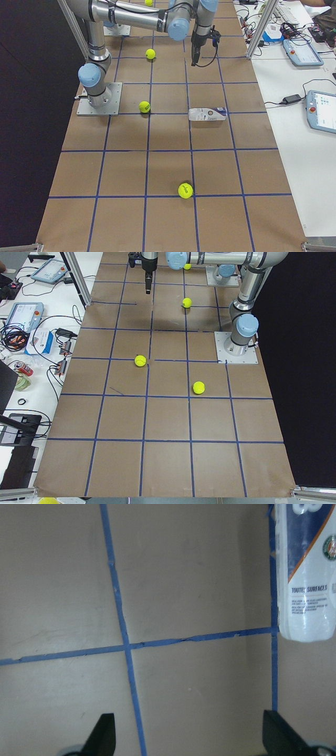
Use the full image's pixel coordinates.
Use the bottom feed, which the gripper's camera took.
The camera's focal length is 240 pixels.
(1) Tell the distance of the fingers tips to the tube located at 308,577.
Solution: 251mm
